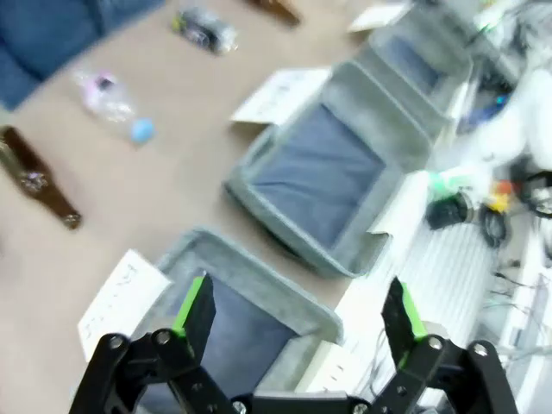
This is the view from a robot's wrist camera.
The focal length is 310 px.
Q: How far from the camera would you say point (413, 203) is?
(A) 23.9 cm
(B) 12.8 cm
(C) 6.8 cm
(D) 44.6 cm
A: (D)
Q: How far away does point (372, 89) sit from the point where this was shot?
(A) 25.2 cm
(B) 46.7 cm
(C) 13.6 cm
A: (B)
Q: Point (413, 203) from point (372, 89), distance?
(A) 10.4 cm
(B) 19.6 cm
A: (B)
Q: Which sits closer to the camera, point (89, 246) or point (271, 238), in this frame?
(A) point (89, 246)
(B) point (271, 238)
A: (A)
Q: How far does point (100, 40) lie from the point of view of this shot?
(A) 43.8 cm
(B) 85.0 cm
A: (A)
Q: is the camera less than 20 cm away from point (304, 348)
(A) Yes
(B) No
A: (B)
Q: Give me the depth of point (207, 19).
(A) 24.2 cm
(B) 12.9 cm
(C) 45.5 cm
(D) 6.8 cm
A: (C)
Q: Point (207, 19) to point (89, 246), how far?
(A) 40.7 cm
(B) 20.2 cm
A: (A)
